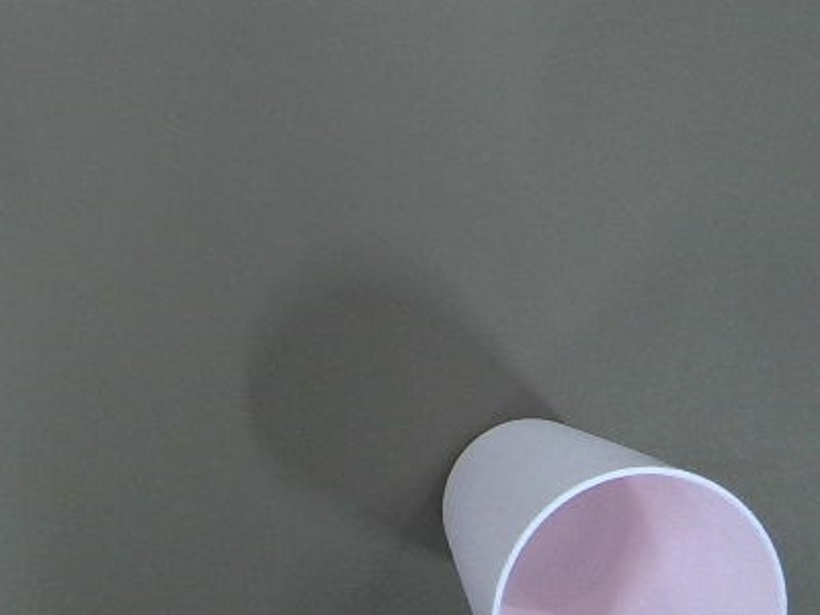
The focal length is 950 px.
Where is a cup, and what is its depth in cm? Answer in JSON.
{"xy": [540, 509], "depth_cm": 24.0}
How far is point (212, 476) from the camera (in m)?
0.306
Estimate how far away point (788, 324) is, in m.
0.325
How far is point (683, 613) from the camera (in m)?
0.277
